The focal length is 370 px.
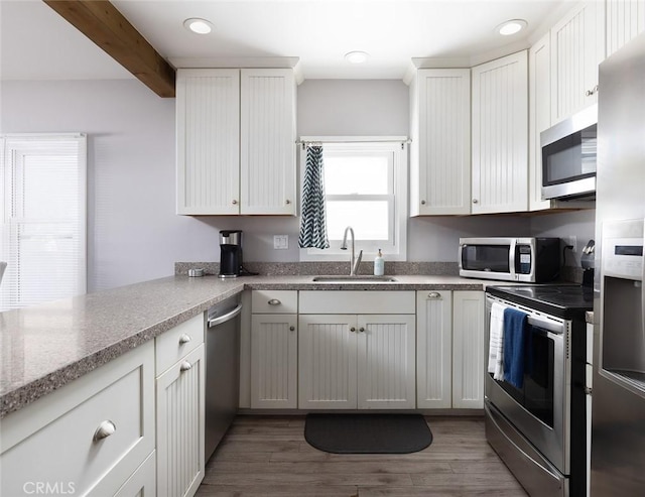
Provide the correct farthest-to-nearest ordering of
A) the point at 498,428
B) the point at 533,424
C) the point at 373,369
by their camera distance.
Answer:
the point at 373,369 → the point at 498,428 → the point at 533,424

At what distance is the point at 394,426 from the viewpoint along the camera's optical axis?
2254 mm

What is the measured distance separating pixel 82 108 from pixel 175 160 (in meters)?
0.92

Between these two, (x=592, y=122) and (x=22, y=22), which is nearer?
(x=592, y=122)

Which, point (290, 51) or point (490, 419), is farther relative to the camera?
point (290, 51)

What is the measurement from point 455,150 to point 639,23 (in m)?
1.24

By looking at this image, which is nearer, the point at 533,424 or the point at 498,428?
the point at 533,424

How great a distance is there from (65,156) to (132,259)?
0.97m

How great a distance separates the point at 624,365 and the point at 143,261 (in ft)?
9.78

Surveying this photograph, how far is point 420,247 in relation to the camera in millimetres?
2926

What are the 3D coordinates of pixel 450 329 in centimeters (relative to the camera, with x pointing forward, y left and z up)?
(234, -81, -51)

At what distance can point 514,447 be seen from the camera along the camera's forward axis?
1737 millimetres

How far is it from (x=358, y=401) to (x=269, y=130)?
191 cm

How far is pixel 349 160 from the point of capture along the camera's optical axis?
296 cm

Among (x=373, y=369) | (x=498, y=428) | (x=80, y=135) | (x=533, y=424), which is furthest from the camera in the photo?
(x=80, y=135)

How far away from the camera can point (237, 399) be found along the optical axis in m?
2.33

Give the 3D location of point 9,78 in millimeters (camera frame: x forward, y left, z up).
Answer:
(2906, 2460, 1339)

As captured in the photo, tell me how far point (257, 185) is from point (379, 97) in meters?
1.21

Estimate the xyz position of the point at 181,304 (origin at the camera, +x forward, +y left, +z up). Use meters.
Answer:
(1.50, 0.57, -0.23)

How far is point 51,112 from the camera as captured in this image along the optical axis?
2.94m

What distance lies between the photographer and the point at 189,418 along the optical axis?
1.50 m

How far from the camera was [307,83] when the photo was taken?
2.90 m

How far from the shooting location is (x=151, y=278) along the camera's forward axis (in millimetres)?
2951
